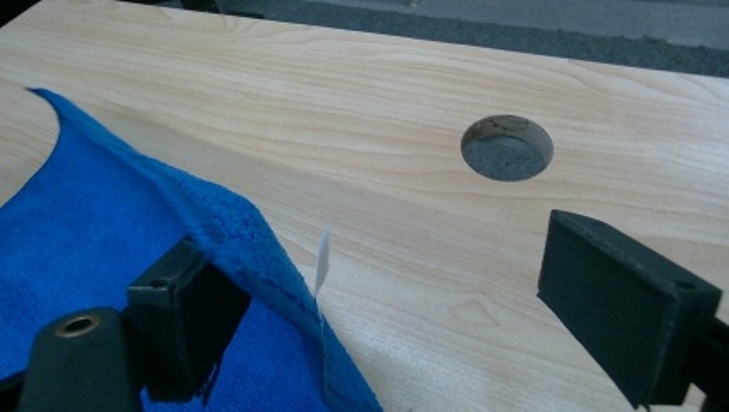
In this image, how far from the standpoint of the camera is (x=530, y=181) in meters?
0.197

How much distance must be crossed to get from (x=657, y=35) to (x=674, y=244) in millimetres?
1241

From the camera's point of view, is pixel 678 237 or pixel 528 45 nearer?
pixel 678 237

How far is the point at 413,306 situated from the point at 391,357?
0.025 metres

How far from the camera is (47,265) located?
21.6cm

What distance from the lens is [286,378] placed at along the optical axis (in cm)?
16.2

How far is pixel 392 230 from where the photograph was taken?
0.639 feet

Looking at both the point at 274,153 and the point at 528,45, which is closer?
the point at 274,153

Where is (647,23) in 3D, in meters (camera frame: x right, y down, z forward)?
(0.835, -0.538, 1.092)

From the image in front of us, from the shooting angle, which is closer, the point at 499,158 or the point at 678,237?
the point at 678,237

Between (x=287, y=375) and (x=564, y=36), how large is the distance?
4.237 feet

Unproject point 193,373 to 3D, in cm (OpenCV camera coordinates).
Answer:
(-3.1, 3.1, 6.8)

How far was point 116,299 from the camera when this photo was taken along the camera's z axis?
7.74 inches

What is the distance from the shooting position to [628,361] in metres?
0.069

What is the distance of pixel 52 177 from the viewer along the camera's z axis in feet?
0.843

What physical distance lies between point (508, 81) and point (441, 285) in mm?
146

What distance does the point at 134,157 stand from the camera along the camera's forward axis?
0.253m

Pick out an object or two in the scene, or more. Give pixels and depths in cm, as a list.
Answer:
- small white tag (322,261): 19.1 cm
